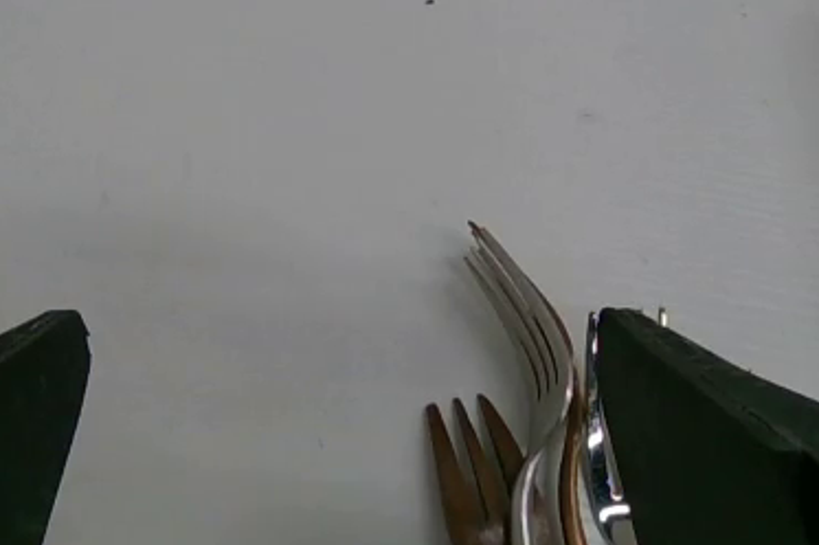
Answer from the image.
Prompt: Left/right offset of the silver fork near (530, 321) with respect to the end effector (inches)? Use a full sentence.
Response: Measured left/right from the fingertips, the silver fork near (530, 321) sits 2.0 in to the right.

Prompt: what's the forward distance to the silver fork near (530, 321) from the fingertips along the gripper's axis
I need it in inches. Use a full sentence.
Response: The approach-axis offset between the TCP and the silver fork near (530, 321) is 1.9 in.

